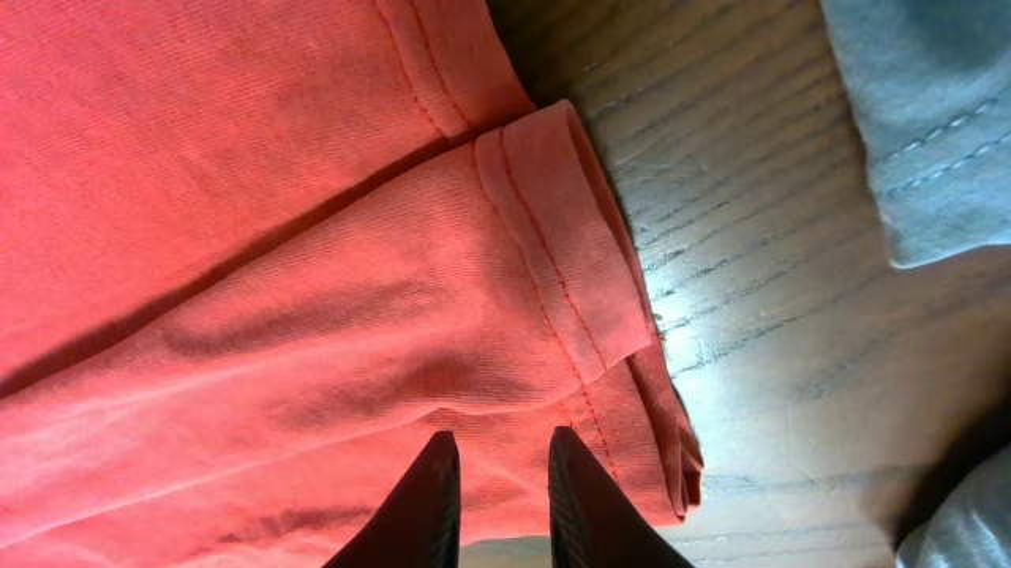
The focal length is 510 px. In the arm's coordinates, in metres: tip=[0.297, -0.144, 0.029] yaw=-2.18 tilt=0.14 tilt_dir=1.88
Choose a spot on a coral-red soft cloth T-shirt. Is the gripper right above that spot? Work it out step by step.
Coral-red soft cloth T-shirt: pixel (321, 276)
Spot straight below the gripper: (515, 333)
Gap right in the picture ≈ -0.047 m
Gap up in the picture ≈ 0.016 m
Picture right, in the arm's axes = (cos(yaw), sin(yaw)) = (cos(-2.18), sin(-2.18)) = (-0.572, -0.820)
Picture up, in the arm's axes = (-sin(yaw), cos(yaw)) = (0.820, -0.572)
Move = gap right × picture right + gap up × picture up = -0.047 × (-0.572, -0.820) + 0.016 × (0.820, -0.572) = (0.040, 0.029) m
Target = tip + move = (0.297, -0.144) + (0.040, 0.029) = (0.337, -0.115) m
Distance to move = √(0.040² + 0.029²) = 0.049 m
Lined up (within 0.02 m)? 0.049 ≥ 0.02, so no
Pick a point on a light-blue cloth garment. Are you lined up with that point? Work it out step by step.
Light-blue cloth garment: pixel (921, 48)
Spot straight below the gripper: (515, 333)
Gap right in the picture ≈ 0.059 m
Gap up in the picture ≈ 0.071 m
Picture right, in the arm's axes = (cos(yaw), sin(yaw)) = (cos(-2.18), sin(-2.18)) = (-0.572, -0.820)
Picture up, in the arm's axes = (-sin(yaw), cos(yaw)) = (0.820, -0.572)
Move = gap right × picture right + gap up × picture up = 0.059 × (-0.572, -0.820) + 0.071 × (0.820, -0.572) = (0.024, -0.089) m
Target = tip + move = (0.297, -0.144) + (0.024, -0.089) = (0.321, -0.233) m
Distance to move = √(0.024² + (-0.089)²) = 0.092 m
Lined up (within 0.02 m)? 0.092 ≥ 0.02, so no
